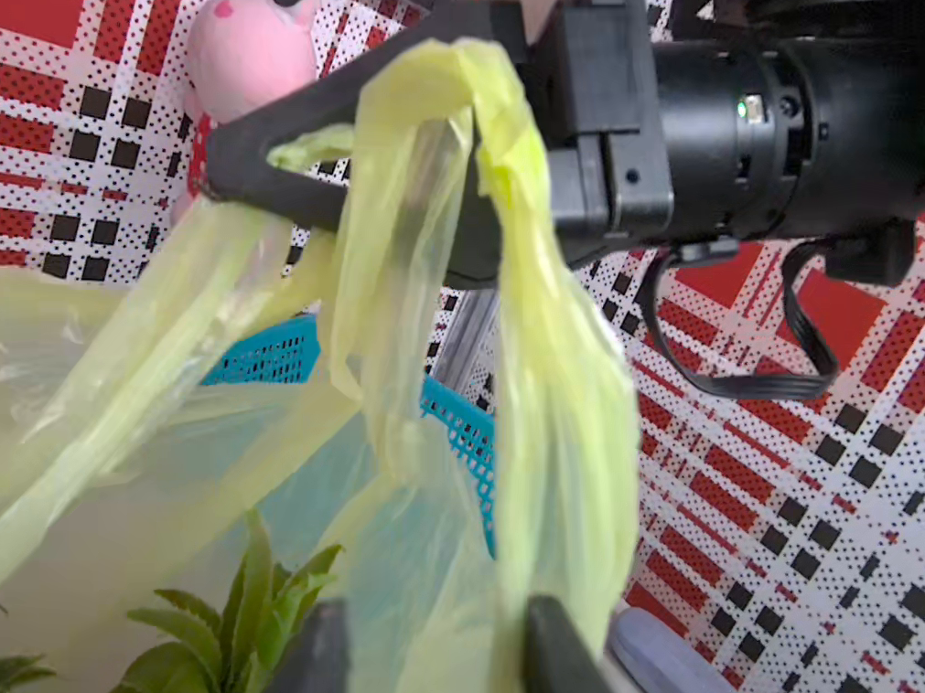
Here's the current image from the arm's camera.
(1) My hand camera: how far up or down to the pink plush at (252, 51) from my aim?
Solution: up 3.2 cm
(2) How far ahead, along the approach direction, is the pink plush at (252, 51) from the gripper fingers?
Solution: 37.3 cm
(3) How far do the fingertips need to slide left or right to match up with the pink plush at (252, 51)?
Solution: left 11.8 cm
